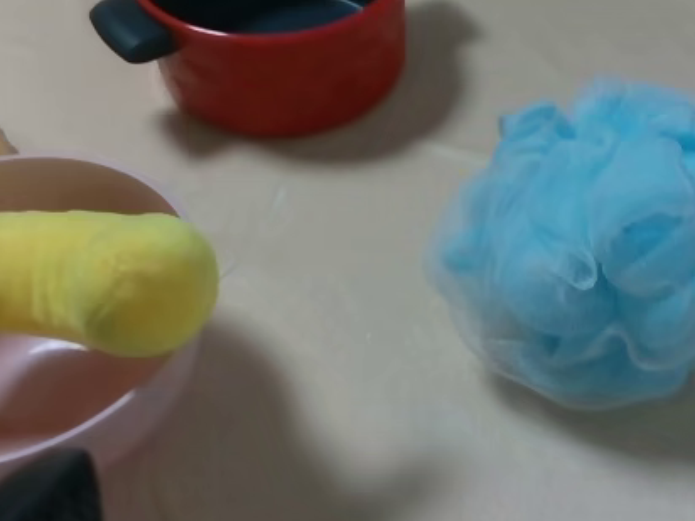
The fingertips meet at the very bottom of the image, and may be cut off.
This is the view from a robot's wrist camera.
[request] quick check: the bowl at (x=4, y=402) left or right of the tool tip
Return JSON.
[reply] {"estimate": "left"}
